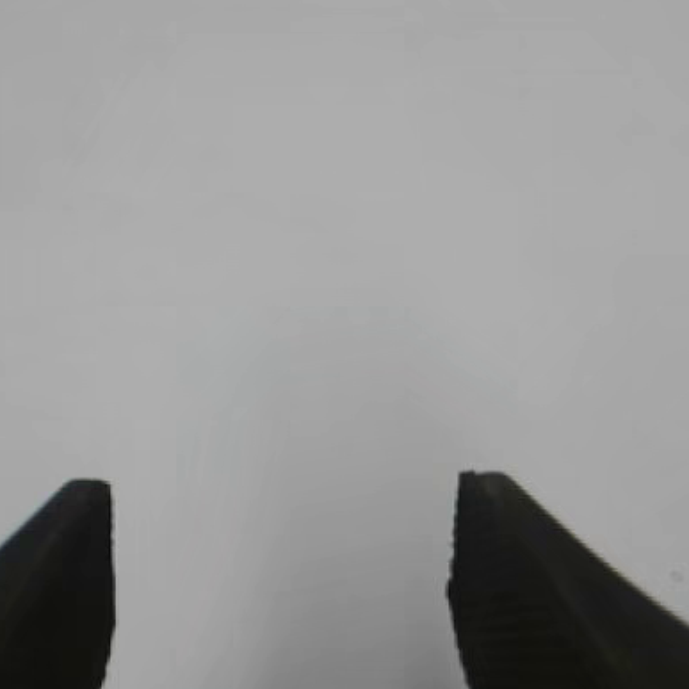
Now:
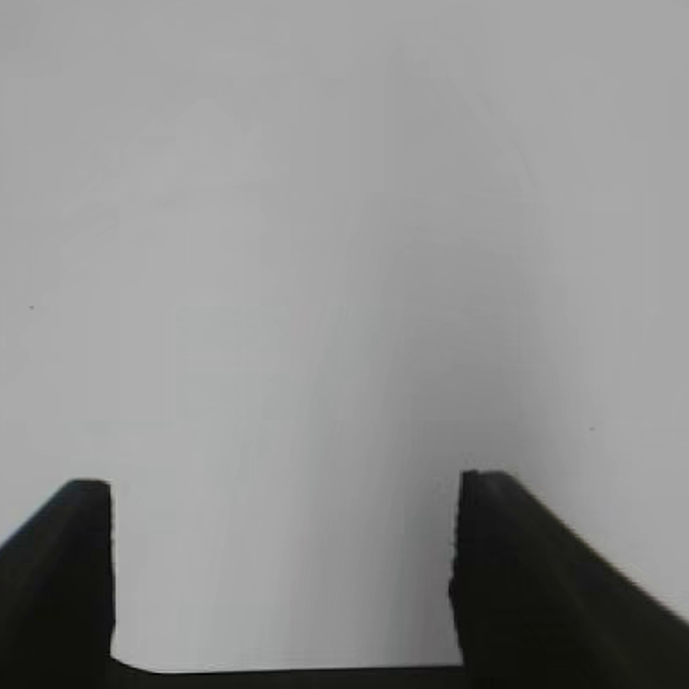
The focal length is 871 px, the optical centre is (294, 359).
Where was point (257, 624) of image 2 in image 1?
out of view
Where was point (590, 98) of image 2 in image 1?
[483, 235]
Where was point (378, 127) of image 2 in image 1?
[298, 250]
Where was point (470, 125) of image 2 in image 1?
[380, 252]
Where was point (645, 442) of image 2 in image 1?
hidden
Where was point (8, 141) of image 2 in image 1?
out of view
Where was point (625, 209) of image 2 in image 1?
[518, 323]
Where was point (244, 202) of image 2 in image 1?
[173, 307]
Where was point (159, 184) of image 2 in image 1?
[93, 290]
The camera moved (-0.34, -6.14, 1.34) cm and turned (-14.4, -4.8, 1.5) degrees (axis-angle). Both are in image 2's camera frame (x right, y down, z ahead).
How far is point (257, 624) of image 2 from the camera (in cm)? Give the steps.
In image 1: out of view, so can't triangulate
Depth ≈ 34.6 cm
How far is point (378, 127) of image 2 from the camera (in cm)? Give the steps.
In image 1: (298, 250)
Lens distortion: small
Without the rotation = (298, 250) rotated by (14.4, 4.8, -1.5) degrees = (368, 13)
Shift in y = 13 - 127 = -114 px
Pixels from centre = 13 - 359 = -346 px
Depth = (focal length × move down - pixels from centre × move ahead) / shift = (871 × (-6.14) - (-346) × 1.34) / (-114) = (-5347.94 - (-463.64)) / (-114) = -4884.3 / (-114) = 42.8 cm
